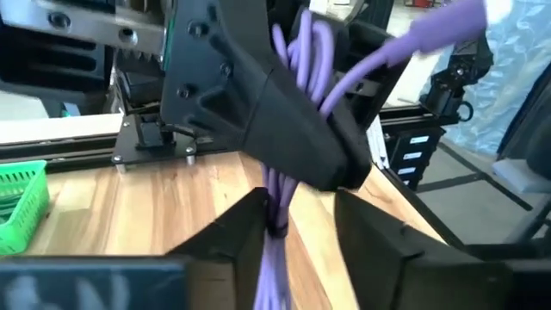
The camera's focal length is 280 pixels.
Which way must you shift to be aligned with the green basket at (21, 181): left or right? Left
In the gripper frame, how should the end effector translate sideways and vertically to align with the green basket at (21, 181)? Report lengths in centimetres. Left: 34.4 cm, then down: 9.6 cm
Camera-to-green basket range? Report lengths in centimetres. Around 36.0 cm
